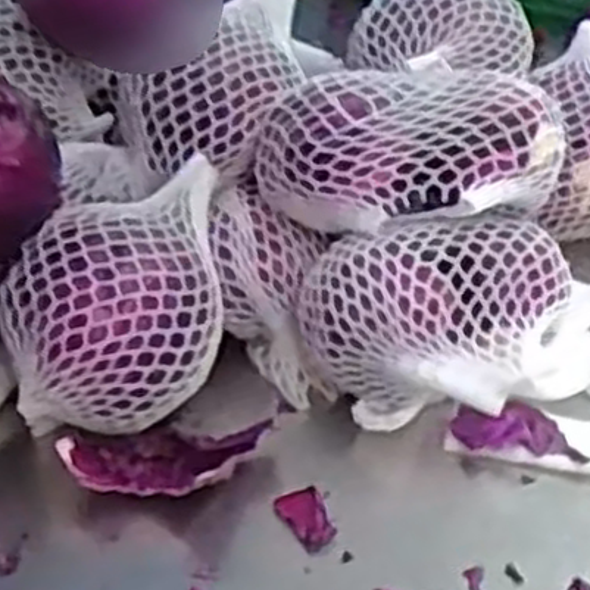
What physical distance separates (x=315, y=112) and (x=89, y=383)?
9.22 inches

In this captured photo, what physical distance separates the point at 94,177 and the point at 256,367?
0.184 m

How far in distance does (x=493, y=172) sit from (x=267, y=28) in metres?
0.218

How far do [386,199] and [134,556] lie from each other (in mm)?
281

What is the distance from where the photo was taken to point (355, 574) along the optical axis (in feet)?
2.108

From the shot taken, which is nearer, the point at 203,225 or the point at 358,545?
the point at 358,545

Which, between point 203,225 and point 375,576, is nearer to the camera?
point 375,576

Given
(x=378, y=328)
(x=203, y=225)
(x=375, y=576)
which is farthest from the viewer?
(x=203, y=225)

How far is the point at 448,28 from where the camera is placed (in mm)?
888

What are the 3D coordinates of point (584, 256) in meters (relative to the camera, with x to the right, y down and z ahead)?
(0.250, -0.033, 0.931)

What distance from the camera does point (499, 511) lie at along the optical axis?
68.7cm

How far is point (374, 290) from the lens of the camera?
2.322 feet

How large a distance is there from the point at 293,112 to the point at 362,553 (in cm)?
30.0

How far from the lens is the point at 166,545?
26.74 inches

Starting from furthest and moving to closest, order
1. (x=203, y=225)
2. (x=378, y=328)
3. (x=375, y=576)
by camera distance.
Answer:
(x=203, y=225) → (x=378, y=328) → (x=375, y=576)

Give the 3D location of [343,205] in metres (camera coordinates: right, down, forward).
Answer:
(0.033, -0.062, 0.754)

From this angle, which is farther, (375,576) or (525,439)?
(525,439)

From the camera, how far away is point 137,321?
27.11 inches

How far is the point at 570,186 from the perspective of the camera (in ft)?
2.897

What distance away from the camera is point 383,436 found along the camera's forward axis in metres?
0.743

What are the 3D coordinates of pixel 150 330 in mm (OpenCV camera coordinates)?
(-89, 22, 693)

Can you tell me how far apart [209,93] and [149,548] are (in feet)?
1.063

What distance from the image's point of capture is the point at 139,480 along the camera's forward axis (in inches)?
27.58
